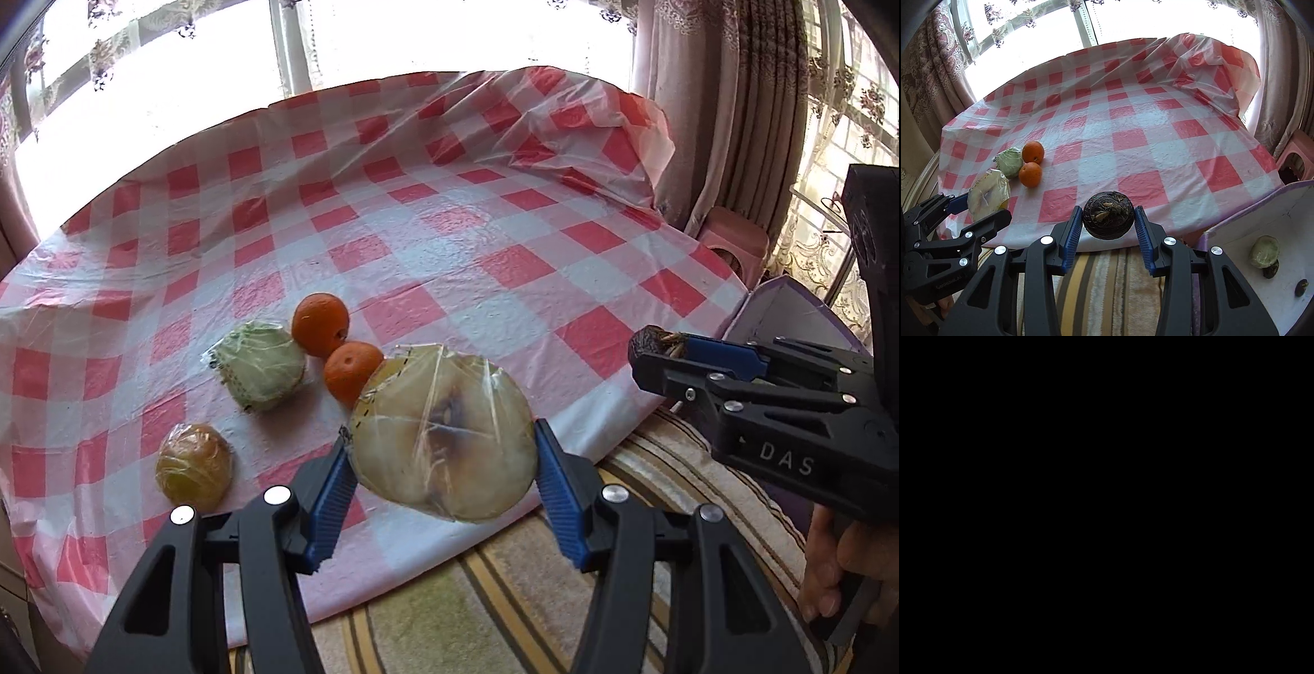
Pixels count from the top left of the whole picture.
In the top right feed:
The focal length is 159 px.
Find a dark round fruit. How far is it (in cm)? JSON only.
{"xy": [1109, 218], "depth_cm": 10.9}
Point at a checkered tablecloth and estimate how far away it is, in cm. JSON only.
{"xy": [1133, 134], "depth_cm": 27.5}
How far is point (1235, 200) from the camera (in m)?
0.145
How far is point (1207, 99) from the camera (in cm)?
28.5
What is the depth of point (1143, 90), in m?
0.426
